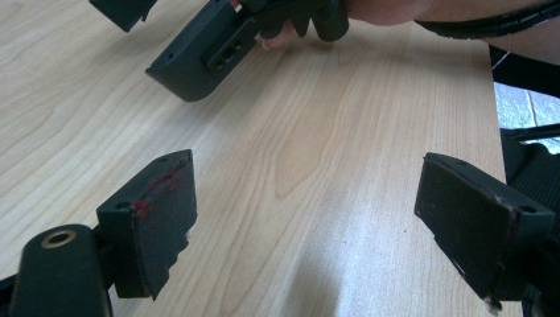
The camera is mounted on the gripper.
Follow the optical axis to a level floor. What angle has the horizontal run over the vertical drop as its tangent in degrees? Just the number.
37
